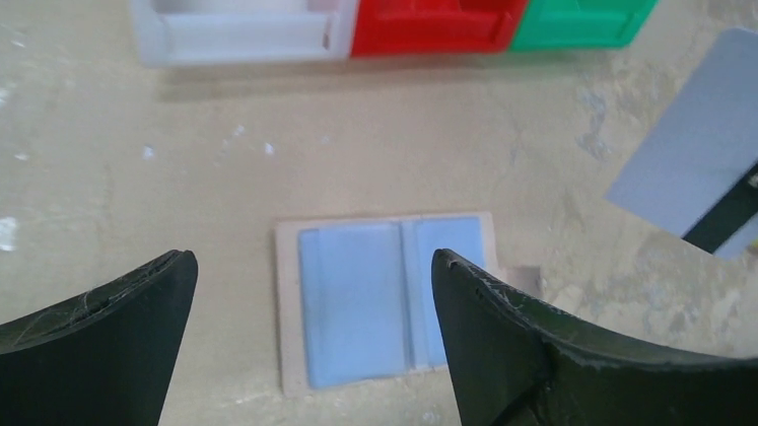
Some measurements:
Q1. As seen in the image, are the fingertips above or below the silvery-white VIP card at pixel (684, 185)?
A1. Below

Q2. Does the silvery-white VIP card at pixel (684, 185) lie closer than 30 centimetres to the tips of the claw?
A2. Yes

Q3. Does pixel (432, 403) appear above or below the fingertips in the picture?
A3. Below

